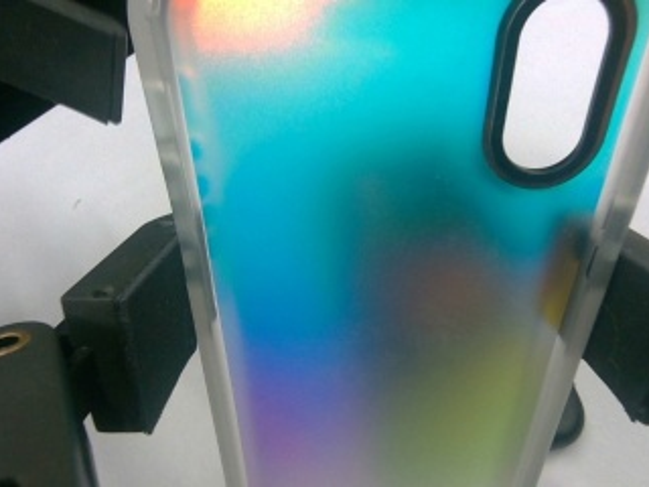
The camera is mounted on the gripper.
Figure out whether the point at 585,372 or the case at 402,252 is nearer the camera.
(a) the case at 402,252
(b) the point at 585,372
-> (a)
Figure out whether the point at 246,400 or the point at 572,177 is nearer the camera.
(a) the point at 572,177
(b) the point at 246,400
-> (a)
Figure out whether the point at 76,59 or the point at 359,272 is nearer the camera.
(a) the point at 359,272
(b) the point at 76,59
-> (a)
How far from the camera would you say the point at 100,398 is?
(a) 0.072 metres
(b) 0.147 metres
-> (a)
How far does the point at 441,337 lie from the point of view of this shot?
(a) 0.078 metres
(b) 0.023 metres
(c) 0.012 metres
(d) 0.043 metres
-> (a)
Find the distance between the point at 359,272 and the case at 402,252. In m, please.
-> 0.008 metres
